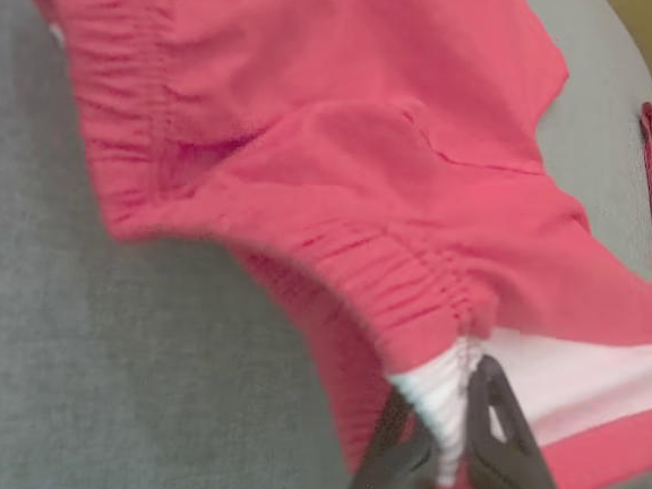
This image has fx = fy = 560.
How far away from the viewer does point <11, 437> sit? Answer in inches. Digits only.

6

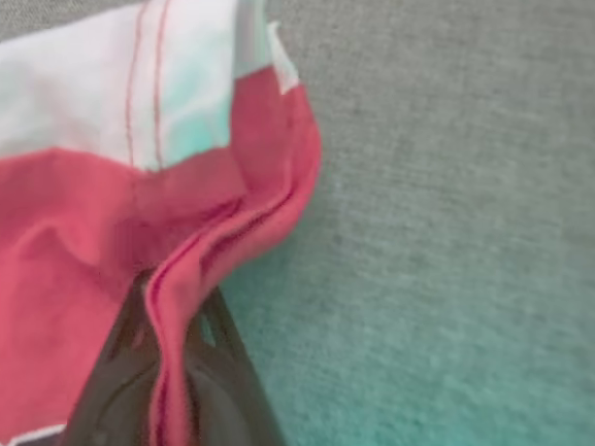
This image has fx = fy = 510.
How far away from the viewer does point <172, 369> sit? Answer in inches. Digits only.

3

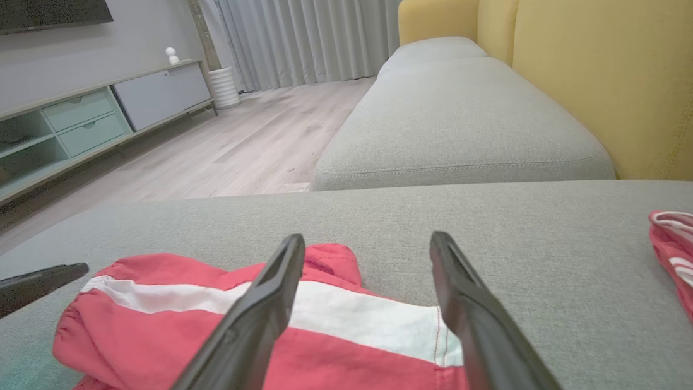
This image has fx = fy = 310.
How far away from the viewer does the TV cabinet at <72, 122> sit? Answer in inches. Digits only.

72

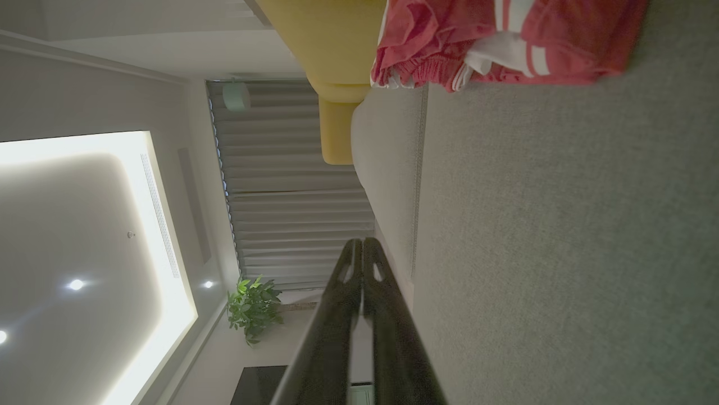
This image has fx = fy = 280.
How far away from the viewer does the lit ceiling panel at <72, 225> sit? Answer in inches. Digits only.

76

